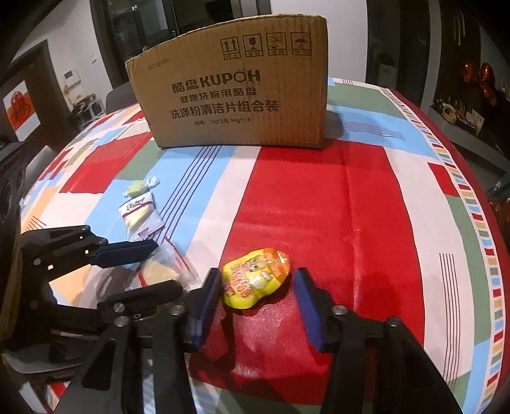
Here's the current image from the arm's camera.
Is the 1 cm finger gap wide enough to fit the yellow snack packet?
Answer:
no
As the camera sees it, how much left or right, up or down, and forward or back does the yellow snack packet at (250, 278) need to travel to get to the cardboard box at (248, 81)? In centimetres, please.
Answer:
left: 0.5 cm; up: 16.9 cm; forward: 4.3 cm
